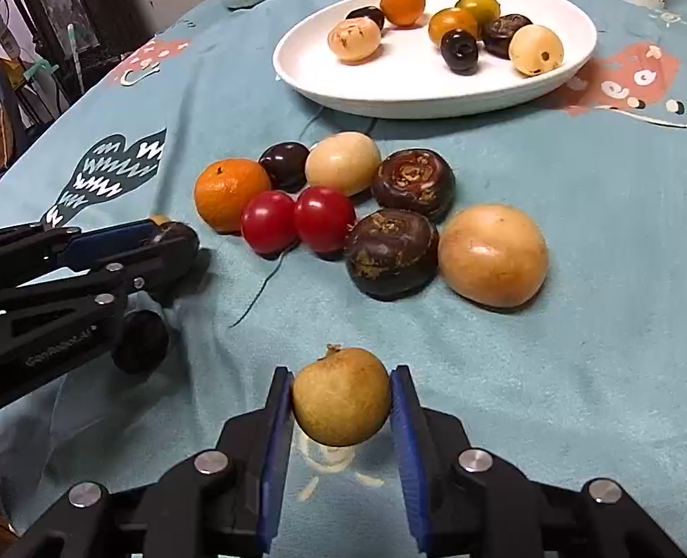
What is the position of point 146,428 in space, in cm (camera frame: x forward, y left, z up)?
(17.3, 8.9, -6.8)

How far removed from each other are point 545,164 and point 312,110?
171mm

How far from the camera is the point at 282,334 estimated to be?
0.619ft

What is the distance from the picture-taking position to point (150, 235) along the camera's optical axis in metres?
0.203

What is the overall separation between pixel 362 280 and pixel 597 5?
0.409 metres

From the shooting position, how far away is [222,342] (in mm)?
193

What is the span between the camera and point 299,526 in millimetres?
131

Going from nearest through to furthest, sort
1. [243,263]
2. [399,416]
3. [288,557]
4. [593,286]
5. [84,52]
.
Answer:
1. [399,416]
2. [288,557]
3. [593,286]
4. [243,263]
5. [84,52]

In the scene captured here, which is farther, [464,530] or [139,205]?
[139,205]

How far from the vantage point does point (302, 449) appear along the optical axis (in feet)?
0.499

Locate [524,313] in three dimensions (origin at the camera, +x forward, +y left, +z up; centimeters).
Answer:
(16.5, -7.3, -1.4)

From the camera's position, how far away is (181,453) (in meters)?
0.162

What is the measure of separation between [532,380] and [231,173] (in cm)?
17.9

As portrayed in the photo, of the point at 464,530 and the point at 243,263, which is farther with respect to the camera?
the point at 243,263

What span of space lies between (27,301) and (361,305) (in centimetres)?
13.6

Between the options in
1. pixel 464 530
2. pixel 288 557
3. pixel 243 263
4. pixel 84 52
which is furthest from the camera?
pixel 84 52

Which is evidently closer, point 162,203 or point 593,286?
point 593,286

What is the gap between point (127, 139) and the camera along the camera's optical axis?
0.367 meters

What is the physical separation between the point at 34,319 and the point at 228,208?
0.126 metres

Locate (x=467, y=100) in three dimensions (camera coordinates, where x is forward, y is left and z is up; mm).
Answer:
(217, -68, 98)

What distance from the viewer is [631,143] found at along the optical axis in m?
0.196

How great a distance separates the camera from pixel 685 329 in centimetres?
13.4

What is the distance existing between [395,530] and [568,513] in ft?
0.251
